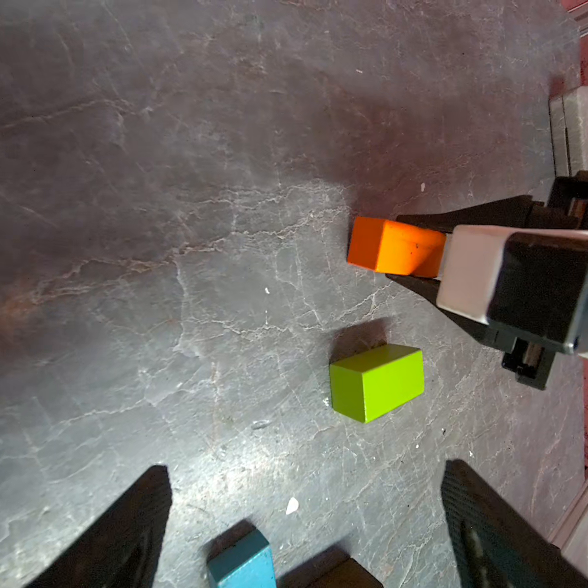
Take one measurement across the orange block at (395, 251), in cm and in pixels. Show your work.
Real size ≈ 2.9 cm
Opposite edges: (391, 272), (401, 223)
Size in the image = sqrt((401 - 391)^2 + (272 - 223)^2) = 50 px
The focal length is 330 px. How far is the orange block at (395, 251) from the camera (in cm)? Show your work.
Distance = focal length * real size / size in the image = 330 * 2.9 / 50 = 19.1 cm
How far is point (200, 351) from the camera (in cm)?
16.3
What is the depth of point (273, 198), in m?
0.19
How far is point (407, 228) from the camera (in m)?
0.20
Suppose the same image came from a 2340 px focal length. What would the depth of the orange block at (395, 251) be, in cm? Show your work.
Distance = focal length * real size / size in the image = 2340 * 2.9 / 50 = 135.7 cm
